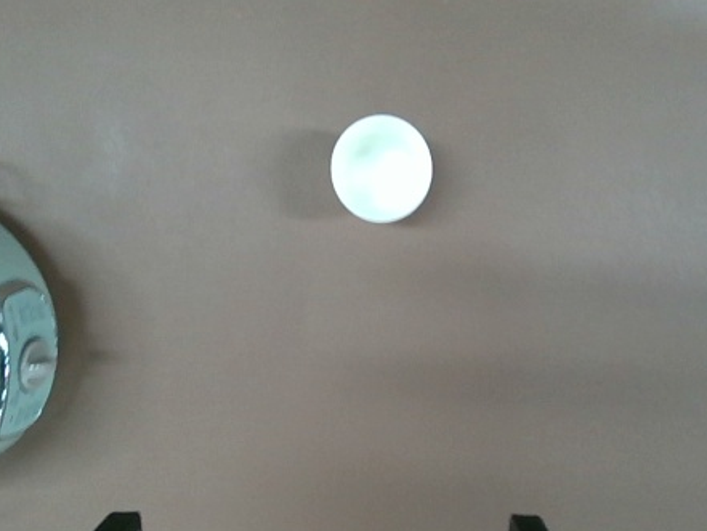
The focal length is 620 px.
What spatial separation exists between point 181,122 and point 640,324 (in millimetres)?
455

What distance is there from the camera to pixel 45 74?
0.538 meters

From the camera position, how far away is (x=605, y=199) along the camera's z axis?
56.7 cm

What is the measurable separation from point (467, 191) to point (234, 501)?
1.177ft

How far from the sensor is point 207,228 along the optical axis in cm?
55.4

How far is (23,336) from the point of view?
0.460 meters

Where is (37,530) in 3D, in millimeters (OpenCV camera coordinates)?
(-297, 249, 567)

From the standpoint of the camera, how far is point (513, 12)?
55.1cm

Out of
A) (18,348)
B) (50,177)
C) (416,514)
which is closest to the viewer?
(18,348)

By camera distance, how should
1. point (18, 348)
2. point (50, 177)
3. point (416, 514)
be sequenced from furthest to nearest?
point (416, 514), point (50, 177), point (18, 348)

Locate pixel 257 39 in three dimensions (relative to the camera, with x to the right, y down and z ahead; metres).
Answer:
(-0.082, -0.191, 0.544)

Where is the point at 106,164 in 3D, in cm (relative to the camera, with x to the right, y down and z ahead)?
(-21.3, -8.6, 54.6)

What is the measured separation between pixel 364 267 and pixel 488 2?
0.826ft

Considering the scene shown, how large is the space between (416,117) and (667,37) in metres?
0.235

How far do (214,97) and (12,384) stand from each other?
281 millimetres

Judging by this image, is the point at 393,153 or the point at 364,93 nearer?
the point at 393,153

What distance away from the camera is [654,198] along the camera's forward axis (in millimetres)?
568

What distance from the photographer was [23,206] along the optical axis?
546mm

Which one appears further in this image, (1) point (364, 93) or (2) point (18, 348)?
(1) point (364, 93)

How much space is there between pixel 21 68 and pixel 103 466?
35.5 cm

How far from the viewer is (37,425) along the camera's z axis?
0.560 m

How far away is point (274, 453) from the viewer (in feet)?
1.872

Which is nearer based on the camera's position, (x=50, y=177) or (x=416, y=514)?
(x=50, y=177)
